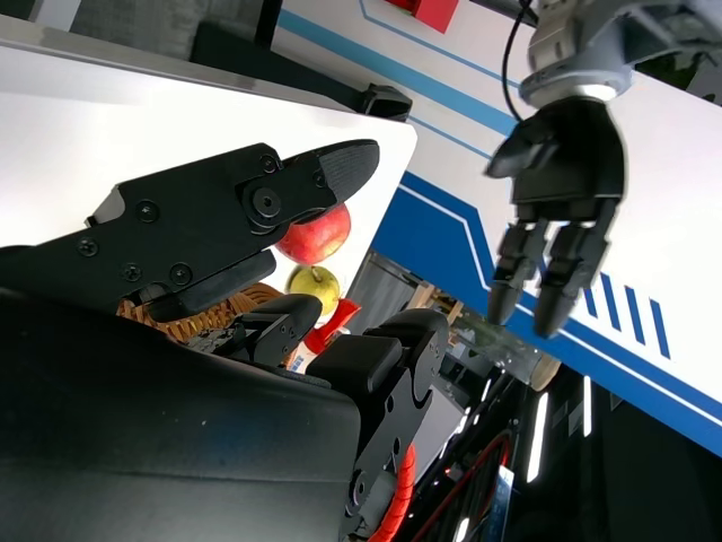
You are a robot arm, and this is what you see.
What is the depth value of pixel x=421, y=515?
4.53 metres.
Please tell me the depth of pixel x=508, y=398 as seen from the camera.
4.27 metres.
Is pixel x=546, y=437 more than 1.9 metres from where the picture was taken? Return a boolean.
True
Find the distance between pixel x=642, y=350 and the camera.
0.91 metres.
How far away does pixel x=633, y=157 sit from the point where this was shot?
0.78 metres.
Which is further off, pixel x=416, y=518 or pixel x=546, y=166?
Pixel x=416, y=518.
